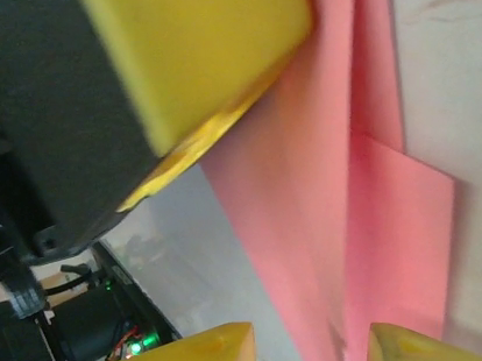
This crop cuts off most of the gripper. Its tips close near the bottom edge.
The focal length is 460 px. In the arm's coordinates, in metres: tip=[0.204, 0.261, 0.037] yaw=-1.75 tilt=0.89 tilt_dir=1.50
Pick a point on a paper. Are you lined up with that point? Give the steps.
Paper: at (342, 220)
Spot straight below the gripper: (396, 287)
Error right in the image: about -0.019 m
Error up in the image: about 0.009 m
Image right, in the arm's axes = (cos(yaw), sin(yaw)) = (cos(-1.75), sin(-1.75)) = (-0.178, -0.984)
Image up, in the arm's axes = (-sin(yaw), cos(yaw)) = (0.984, -0.178)
Move = error right * image right + error up * image up = -0.019 * (-0.178, -0.984) + 0.009 * (0.984, -0.178) = (0.012, 0.017) m
New position = tip + move = (0.204, 0.261) + (0.012, 0.017) = (0.216, 0.278) m
Length of the move = sqrt(0.012^2 + 0.017^2) = 0.021 m
Lined up (within 0.02 m)? 0.021 >= 0.02, so no
